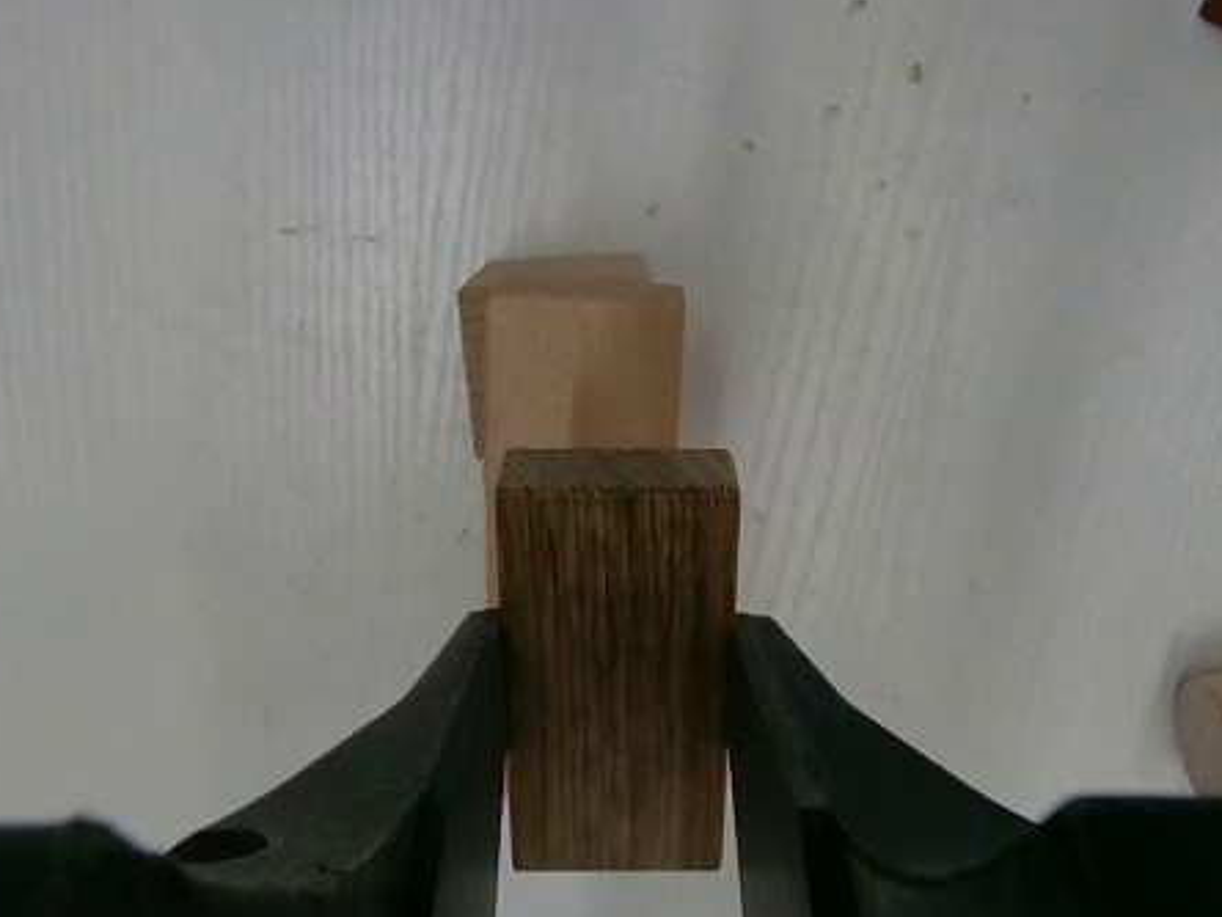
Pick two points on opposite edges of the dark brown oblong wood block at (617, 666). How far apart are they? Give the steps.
Real span ~ 5.7 cm
Edge pixels: (617, 450), (617, 868)
Apparent span = 868 - 450 = 418 px
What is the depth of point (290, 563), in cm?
22.4
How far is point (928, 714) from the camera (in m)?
0.232
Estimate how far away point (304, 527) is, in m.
0.221
